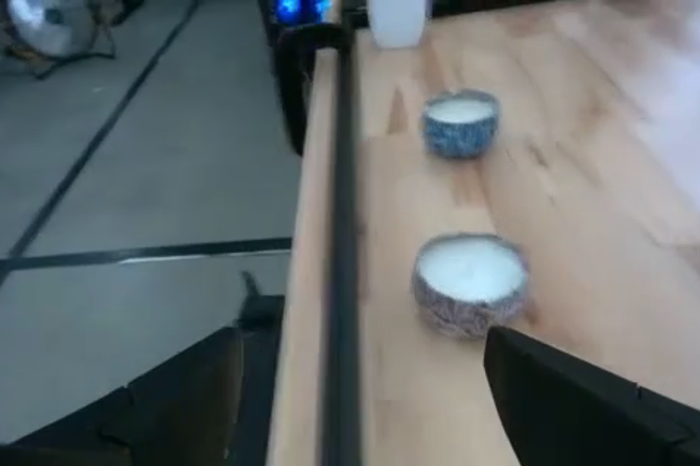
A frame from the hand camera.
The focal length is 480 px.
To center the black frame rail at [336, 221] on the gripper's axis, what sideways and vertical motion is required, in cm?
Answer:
Shift 0.2 centimetres to the left and 3.0 centimetres down.
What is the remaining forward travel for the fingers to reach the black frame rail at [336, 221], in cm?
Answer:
About 24.1 centimetres, forward only.
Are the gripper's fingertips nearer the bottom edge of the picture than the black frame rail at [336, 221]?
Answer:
Yes.
